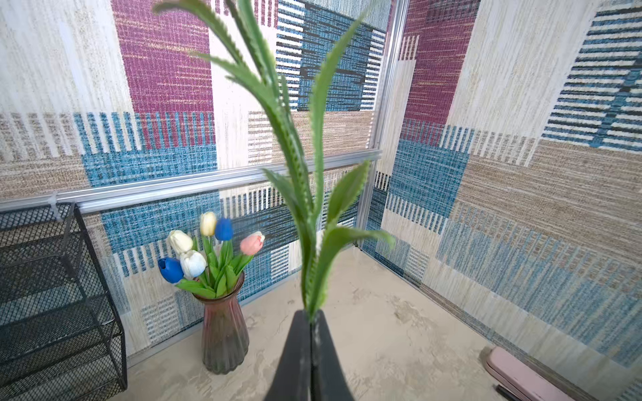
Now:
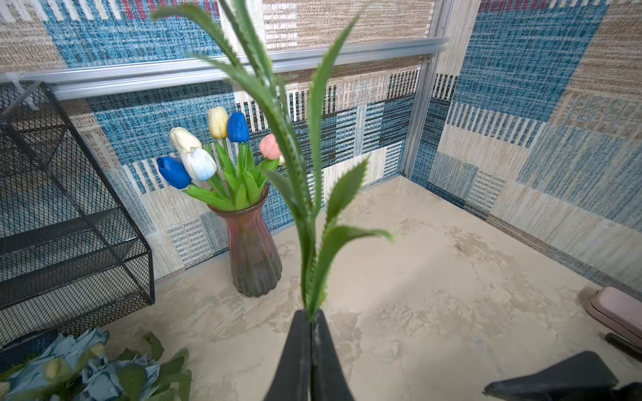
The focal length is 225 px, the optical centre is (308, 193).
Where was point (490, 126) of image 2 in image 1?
[414, 215]
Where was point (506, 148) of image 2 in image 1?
[426, 232]
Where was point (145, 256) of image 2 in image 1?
[118, 337]
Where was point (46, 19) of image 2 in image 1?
[84, 153]
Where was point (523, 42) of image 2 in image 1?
[428, 164]
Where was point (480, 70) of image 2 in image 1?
[404, 175]
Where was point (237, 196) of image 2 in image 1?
[219, 285]
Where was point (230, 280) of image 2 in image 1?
[199, 358]
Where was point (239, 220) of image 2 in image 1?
[217, 305]
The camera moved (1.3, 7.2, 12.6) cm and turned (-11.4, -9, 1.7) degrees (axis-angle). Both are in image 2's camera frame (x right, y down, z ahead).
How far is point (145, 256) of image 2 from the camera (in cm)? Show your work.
Match in image 1: (118, 337)
Lens distortion: small, but non-square pixels can throw off triangulation
Depth ≈ 44.0 cm
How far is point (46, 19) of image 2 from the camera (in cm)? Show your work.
Match in image 1: (84, 153)
Lens distortion: small, but non-square pixels can throw off triangulation
Depth ≈ 27.3 cm
